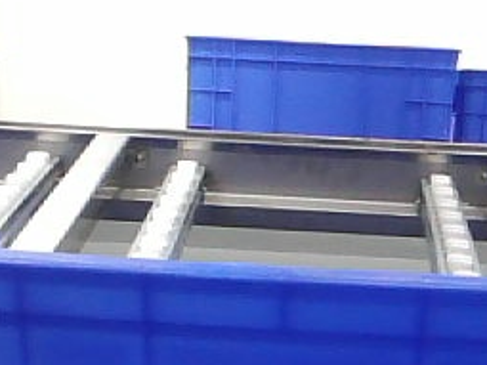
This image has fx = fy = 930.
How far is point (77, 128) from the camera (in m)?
1.043
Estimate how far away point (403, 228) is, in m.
1.043
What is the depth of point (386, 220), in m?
1.042
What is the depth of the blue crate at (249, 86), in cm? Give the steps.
True size ≈ 35.8 cm
Edge pixels: (189, 82), (452, 96)
Apparent size = sqrt((452 - 189)^2 + (96 - 82)^2) = 263 px
Distance from the camera = focal length * true size / apparent size = 930 * 35.8 / 263 = 126.6 cm
